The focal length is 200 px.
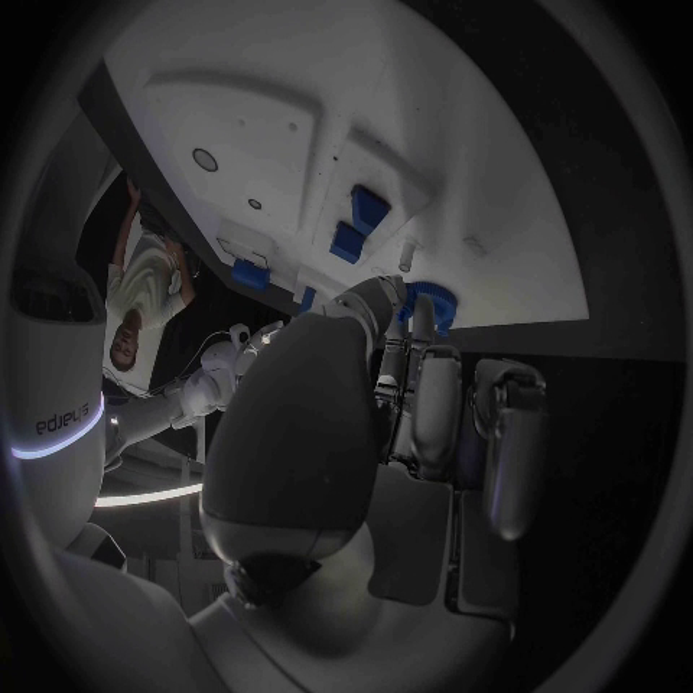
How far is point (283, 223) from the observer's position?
0.495ft

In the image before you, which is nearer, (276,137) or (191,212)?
(276,137)

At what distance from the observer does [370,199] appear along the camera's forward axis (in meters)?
0.10

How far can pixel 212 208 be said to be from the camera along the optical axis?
0.16 metres

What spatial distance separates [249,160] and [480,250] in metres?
0.16

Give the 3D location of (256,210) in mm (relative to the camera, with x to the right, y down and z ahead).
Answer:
(-80, -96, 141)

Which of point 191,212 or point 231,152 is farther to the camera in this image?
point 191,212

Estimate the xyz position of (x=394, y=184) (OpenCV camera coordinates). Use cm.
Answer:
(2.4, -6.9, 8.6)

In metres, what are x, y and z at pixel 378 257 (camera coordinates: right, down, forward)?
(0.028, -0.069, 0.174)

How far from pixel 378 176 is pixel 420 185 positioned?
23 mm

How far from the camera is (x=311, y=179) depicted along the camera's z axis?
10.9 cm

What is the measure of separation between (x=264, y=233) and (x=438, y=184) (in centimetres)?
18.2

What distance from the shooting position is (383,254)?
16.7 centimetres

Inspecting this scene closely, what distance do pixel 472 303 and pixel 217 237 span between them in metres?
0.29

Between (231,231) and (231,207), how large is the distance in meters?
0.05

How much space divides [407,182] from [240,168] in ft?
0.36

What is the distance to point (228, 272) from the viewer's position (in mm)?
423

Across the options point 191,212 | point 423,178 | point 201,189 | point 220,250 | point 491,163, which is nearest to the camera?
point 491,163

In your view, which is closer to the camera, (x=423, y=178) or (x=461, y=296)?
(x=423, y=178)

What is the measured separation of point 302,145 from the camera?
0.257 ft

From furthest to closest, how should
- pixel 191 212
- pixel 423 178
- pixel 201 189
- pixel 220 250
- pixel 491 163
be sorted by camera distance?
pixel 220 250, pixel 191 212, pixel 201 189, pixel 423 178, pixel 491 163

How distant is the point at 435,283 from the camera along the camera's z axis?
17.5 centimetres

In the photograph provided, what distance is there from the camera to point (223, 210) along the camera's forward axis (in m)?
0.16
